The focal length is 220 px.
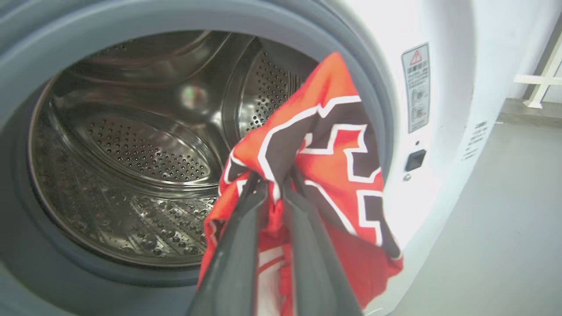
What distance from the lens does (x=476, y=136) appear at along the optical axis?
0.211 m

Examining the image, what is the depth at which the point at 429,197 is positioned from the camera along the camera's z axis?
255mm

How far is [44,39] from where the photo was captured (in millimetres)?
91

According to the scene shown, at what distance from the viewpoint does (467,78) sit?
178mm

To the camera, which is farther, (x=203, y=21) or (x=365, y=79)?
(x=365, y=79)

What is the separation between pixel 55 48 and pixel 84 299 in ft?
0.683

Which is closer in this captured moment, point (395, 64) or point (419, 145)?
point (395, 64)

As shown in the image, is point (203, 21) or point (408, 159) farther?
point (408, 159)

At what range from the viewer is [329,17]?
0.394 ft

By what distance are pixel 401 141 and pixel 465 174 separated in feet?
0.375

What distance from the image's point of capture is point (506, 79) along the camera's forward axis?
0.555 feet

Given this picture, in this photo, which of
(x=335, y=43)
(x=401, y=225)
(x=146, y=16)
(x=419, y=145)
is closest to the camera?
(x=146, y=16)

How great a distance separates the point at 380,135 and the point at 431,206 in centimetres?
14.7

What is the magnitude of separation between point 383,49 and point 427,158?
135 mm

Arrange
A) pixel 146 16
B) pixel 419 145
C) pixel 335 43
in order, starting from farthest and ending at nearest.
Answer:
pixel 419 145 > pixel 335 43 > pixel 146 16

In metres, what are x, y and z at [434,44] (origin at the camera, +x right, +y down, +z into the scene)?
(0.112, -0.078, 0.152)

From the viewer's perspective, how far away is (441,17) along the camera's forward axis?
142 millimetres

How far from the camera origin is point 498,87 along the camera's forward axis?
0.579 ft

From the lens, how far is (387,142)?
198 millimetres

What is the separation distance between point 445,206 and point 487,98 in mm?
148

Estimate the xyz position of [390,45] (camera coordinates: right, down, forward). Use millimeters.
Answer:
(75, -72, 143)

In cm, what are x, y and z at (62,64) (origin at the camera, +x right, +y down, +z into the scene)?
(-10.4, -4.2, 9.8)

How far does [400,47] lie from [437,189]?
18.8 cm
